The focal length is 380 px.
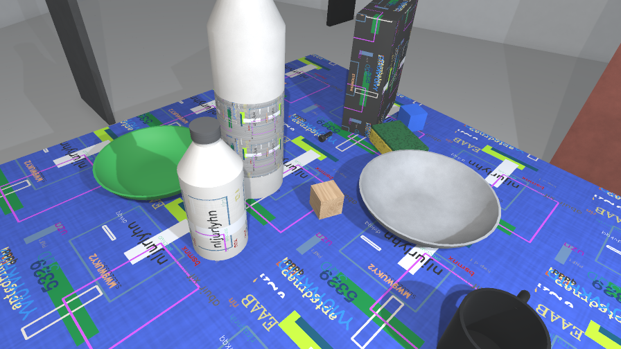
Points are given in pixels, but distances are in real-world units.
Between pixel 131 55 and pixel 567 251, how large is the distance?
256.2 cm

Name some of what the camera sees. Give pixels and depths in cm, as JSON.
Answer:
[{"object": "bowl", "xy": [429, 199], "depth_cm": 56.7}, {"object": "block", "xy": [412, 116], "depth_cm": 68.5}, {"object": "bottle", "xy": [213, 192], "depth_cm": 39.5}, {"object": "mug", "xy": [495, 323], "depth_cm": 39.1}]

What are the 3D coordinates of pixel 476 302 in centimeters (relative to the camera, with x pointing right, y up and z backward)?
(16.3, -12.6, -37.7)

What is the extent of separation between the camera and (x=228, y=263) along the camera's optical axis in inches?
18.29

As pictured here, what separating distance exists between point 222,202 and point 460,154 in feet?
1.450

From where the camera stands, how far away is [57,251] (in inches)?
18.22

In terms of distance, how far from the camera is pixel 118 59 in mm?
2377

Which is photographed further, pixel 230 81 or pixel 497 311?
pixel 230 81

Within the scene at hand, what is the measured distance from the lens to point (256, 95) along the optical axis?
44.5cm

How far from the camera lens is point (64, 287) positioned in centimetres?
42.7

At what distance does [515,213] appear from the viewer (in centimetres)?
56.0

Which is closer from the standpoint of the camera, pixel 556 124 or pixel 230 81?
pixel 230 81

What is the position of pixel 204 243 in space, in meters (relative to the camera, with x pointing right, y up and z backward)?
(-0.124, -0.080, -0.448)

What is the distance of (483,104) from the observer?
7.255ft

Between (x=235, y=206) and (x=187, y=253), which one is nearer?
(x=235, y=206)

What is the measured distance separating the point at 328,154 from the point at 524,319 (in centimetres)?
37.1

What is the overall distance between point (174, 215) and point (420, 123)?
0.452 metres

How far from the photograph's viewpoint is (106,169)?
0.549 metres
